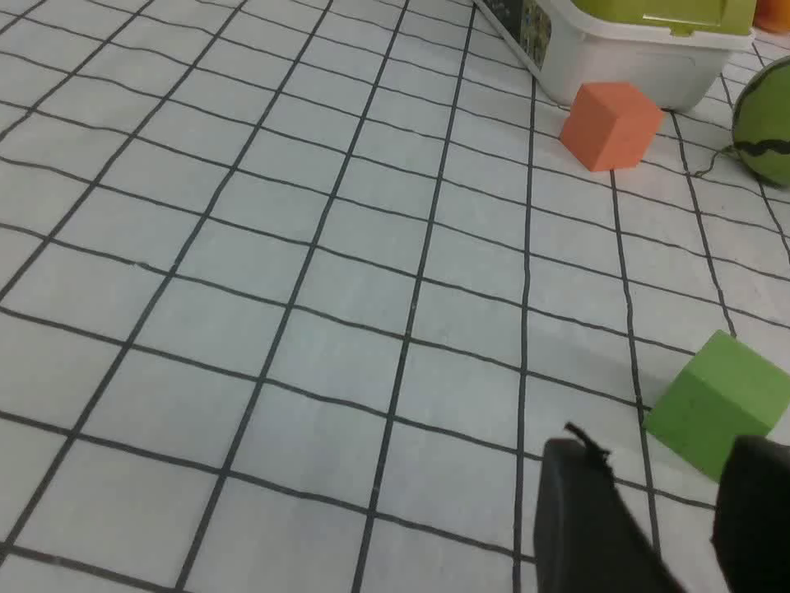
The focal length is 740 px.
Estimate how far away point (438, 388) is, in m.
0.278
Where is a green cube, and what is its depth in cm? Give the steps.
Pixel: (720, 404)
Edge pixels: (682, 458), (759, 355)
Size in pixels = √((759 − 682)² + (458 − 355)²) = 129 px
True size ≈ 4.7 cm
Depth = focal length × true size ÷ size in pixels = 740 × 4.7 ÷ 129 = 27.0 cm
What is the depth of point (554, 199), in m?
0.392
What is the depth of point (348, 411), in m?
0.260
